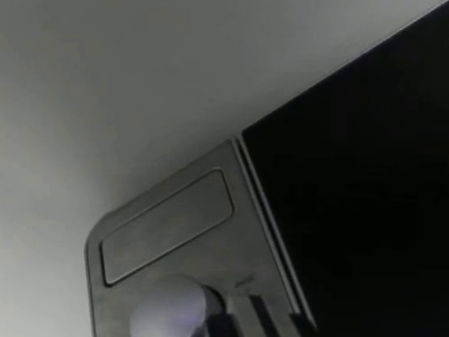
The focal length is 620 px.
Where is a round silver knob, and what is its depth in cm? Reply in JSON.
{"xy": [168, 322], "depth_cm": 20.3}
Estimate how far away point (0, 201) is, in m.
0.268
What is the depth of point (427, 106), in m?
0.198
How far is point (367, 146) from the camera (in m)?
0.204
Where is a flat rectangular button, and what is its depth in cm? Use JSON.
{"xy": [168, 227], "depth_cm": 24.0}
